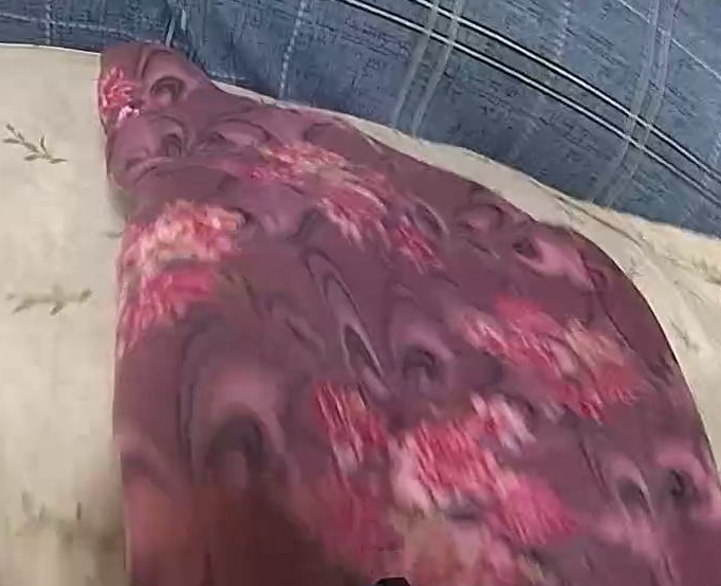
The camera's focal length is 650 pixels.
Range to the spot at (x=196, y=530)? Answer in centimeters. Somewhere near 11.9 cm.
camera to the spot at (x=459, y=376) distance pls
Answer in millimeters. It's about 187 mm away.
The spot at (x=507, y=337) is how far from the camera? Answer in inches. Roughly 8.3 in from the viewpoint.
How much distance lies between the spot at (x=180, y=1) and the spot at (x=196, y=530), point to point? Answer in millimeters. Around 310 mm.
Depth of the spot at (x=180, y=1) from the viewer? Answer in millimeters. Estimated at 335 mm.
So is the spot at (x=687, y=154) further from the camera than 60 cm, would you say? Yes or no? no
